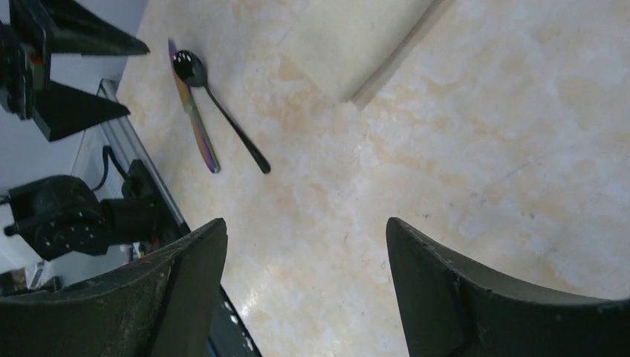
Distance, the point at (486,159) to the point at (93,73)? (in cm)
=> They're about 64.8 cm apart.
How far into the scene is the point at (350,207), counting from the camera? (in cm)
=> I'd say 27.2 cm.
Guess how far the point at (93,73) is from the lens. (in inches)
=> I'd say 22.4 in.
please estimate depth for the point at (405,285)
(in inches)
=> Somewhere near 4.7 in.
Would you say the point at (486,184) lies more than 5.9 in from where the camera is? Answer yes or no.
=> yes
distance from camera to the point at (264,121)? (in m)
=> Depth: 0.334 m.
